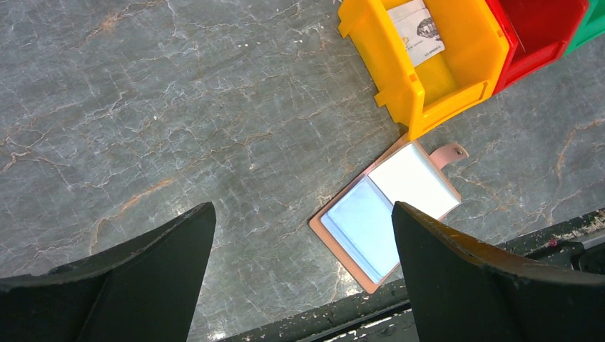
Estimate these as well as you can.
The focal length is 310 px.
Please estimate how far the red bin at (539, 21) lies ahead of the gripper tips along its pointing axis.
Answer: 30.1 centimetres
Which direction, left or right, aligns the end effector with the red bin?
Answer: right
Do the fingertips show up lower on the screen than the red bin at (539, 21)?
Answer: yes
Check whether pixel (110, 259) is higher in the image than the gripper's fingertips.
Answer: no
